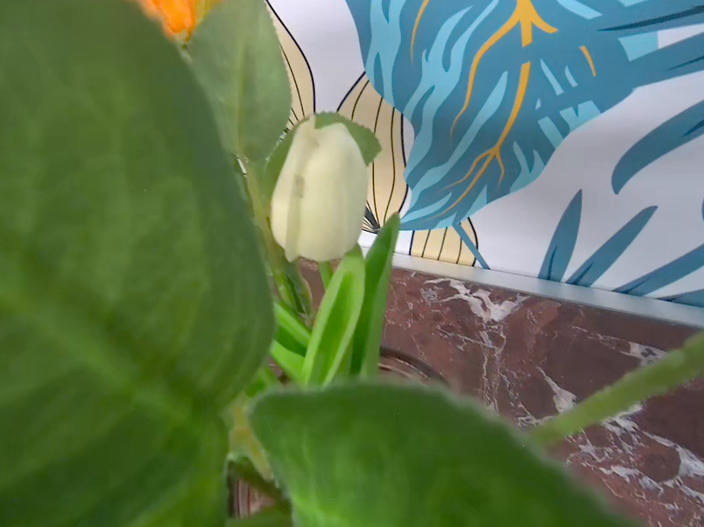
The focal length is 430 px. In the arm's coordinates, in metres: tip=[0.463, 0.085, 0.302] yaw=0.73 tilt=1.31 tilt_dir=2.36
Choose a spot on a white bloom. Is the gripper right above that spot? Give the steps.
White bloom: at (326, 217)
Where the gripper would land: below the image
Offset right in the image ≈ 0.009 m
Offset up in the image ≈ 0.066 m
Image right, in the arm's axes = (cos(yaw), sin(yaw)) = (cos(0.73), sin(0.73)) = (0.745, 0.667)
Image up, in the arm's axes = (-sin(yaw), cos(yaw)) = (-0.667, 0.745)
Move = offset right × image right + offset up × image up = 0.009 × (0.745, 0.667) + 0.066 × (-0.667, 0.745) = (-0.037, 0.055) m
Goal = tip + move = (0.463, 0.085) + (-0.037, 0.055) = (0.426, 0.140) m
Length of the move = √((-0.037)² + 0.055²) = 0.066 m
Lined up (within 0.02 m)? 0.066 ≥ 0.02, so no
